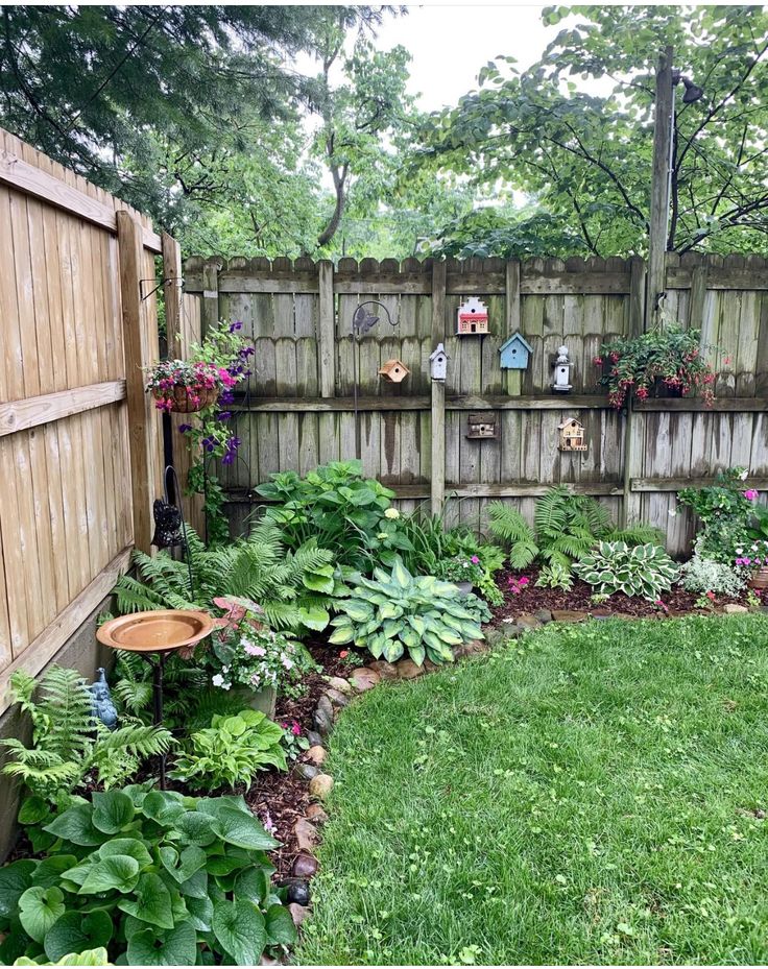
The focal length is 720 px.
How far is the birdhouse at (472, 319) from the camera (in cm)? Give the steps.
Edge pixels: (472, 297), (472, 335)
Physical size ≈ 25.8 cm
Apparent size = 335 − 297 = 38 px
Depth = focal length × physical size ÷ apparent size = 720 × 25.8 ÷ 38 = 488.8 cm
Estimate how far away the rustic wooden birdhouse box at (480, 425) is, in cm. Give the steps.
Edge pixels: (466, 426), (497, 426)
Physical size ≈ 21.4 cm
Apparent size = 497 − 466 = 31 px
Depth = focal length × physical size ÷ apparent size = 720 × 21.4 ÷ 31 = 497.0 cm
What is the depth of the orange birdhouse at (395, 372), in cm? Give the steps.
Edge pixels: (384, 363), (404, 380)
Physical size ≈ 17.7 cm
Apparent size = √((404 − 384)² + (380 − 363)²) = 26 px
Depth = focal length × physical size ÷ apparent size = 720 × 17.7 ÷ 26 = 490.2 cm
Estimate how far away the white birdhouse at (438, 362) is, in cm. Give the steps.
Edge pixels: (438, 343), (438, 381)
Physical size ≈ 25.2 cm
Apparent size = 381 − 343 = 38 px
Depth = focal length × physical size ÷ apparent size = 720 × 25.2 ÷ 38 = 477.5 cm
